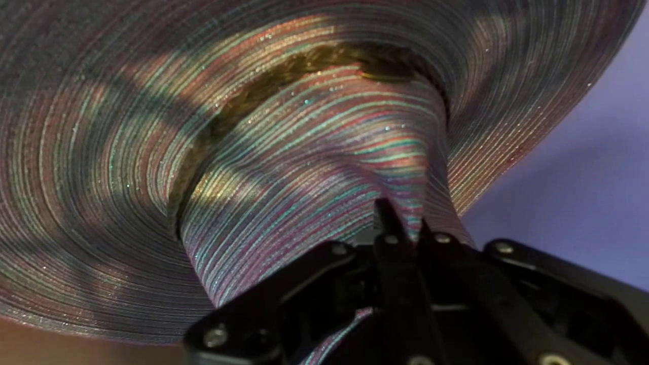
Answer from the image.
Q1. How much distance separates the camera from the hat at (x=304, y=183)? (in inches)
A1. 6.8 in

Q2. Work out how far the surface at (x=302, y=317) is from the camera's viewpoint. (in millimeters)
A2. 107 mm

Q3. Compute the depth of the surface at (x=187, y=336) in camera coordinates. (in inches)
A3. 3.4 in

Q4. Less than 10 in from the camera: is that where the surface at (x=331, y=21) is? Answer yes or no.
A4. Yes

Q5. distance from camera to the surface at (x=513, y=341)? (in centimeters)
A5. 7.4 cm

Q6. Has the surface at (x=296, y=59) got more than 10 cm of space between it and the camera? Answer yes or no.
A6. Yes

